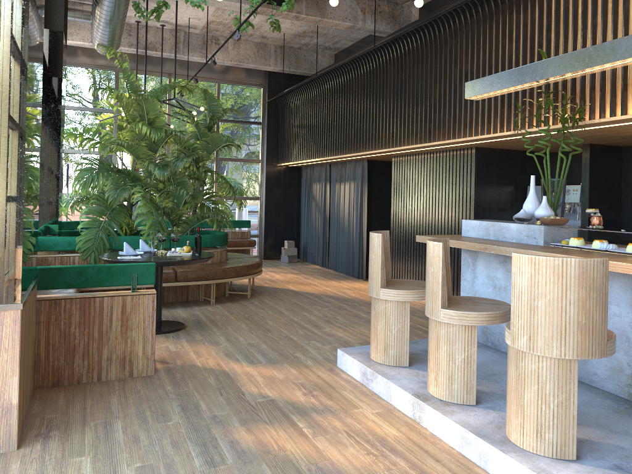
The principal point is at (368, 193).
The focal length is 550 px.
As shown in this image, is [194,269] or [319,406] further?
[194,269]

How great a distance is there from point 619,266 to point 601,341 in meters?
0.61

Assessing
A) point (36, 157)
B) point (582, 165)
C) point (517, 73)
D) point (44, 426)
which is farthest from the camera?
point (582, 165)

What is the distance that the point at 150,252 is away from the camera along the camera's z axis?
578 cm

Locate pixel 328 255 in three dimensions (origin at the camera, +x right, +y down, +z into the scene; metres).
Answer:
(-0.77, 1.19, 10.49)

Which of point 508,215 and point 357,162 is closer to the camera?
point 508,215

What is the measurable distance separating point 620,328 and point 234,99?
9.72m

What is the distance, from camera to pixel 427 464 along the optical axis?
285 cm

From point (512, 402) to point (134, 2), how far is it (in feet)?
19.2

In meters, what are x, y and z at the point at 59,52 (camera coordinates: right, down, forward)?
(-3.65, -1.66, 6.47)

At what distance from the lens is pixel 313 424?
10.9ft

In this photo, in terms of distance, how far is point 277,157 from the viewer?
11.9m

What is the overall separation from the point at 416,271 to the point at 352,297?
0.97 metres

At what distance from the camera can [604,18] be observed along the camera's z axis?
4.42m

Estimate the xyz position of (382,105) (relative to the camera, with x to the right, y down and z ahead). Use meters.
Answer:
(0.21, -1.23, 7.74)

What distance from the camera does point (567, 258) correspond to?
8.55 feet

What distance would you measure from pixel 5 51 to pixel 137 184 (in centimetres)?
429

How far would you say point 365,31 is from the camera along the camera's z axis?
8.53 m

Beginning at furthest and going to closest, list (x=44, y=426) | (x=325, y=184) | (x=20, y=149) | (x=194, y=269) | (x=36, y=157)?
(x=325, y=184) → (x=194, y=269) → (x=36, y=157) → (x=44, y=426) → (x=20, y=149)

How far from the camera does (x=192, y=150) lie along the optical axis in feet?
26.0

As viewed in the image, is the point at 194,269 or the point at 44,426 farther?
the point at 194,269

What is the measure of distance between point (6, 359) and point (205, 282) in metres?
3.82

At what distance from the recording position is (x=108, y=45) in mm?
7393
